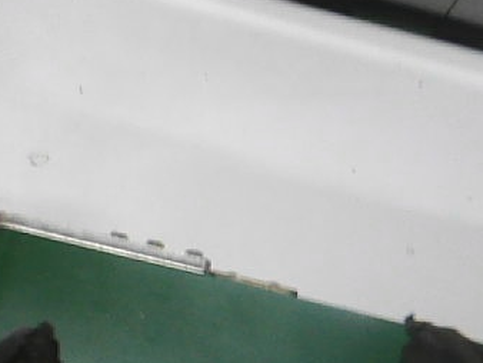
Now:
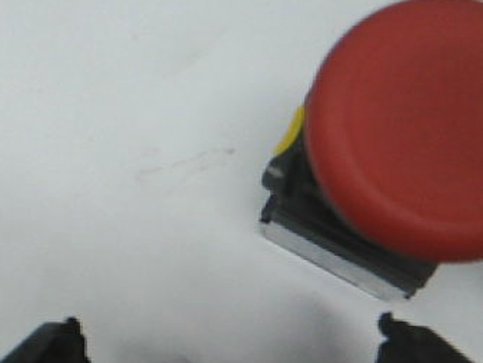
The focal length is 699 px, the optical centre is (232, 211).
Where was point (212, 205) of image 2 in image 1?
out of view
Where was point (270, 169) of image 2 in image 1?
out of view
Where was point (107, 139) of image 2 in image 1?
out of view
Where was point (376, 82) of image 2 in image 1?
out of view
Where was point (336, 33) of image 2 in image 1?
out of view
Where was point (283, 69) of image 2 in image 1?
out of view
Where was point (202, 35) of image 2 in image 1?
out of view
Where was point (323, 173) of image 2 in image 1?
out of view
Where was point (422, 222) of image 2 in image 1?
out of view
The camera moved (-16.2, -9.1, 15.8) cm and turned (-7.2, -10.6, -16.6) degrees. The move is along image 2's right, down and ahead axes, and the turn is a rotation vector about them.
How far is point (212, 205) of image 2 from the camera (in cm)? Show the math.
Match in image 1: out of view, so can't triangulate
Depth by eye ~ 16.9 cm
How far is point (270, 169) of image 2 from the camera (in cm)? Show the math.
Match in image 1: out of view, so can't triangulate
Depth by eye ~ 13.1 cm
